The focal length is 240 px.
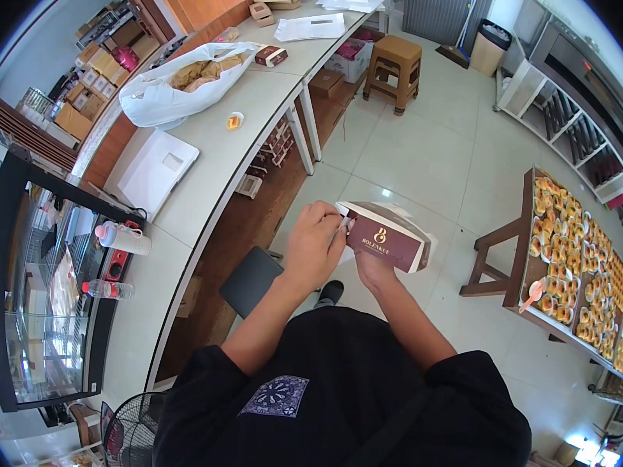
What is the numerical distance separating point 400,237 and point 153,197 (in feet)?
2.909

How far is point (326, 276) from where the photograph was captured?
315 millimetres

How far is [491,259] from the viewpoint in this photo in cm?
120.3

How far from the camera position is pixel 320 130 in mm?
1720

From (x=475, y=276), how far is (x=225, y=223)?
1.726 metres

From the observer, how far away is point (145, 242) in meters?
0.712

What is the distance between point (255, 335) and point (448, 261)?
1.468 meters

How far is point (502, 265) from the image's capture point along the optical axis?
118.7 centimetres

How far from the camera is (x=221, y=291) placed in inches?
44.31

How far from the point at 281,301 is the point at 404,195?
1.466 meters

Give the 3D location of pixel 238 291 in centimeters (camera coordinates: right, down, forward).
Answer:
(-34.3, 26.8, 105.9)

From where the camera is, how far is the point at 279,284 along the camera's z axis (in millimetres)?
328

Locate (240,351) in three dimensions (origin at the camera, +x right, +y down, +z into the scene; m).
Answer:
(-0.106, 0.174, 0.314)

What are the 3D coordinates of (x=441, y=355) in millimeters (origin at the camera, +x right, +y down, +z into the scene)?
(214, 196, 312)

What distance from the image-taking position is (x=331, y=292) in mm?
1385

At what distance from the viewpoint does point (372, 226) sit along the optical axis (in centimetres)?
33.2
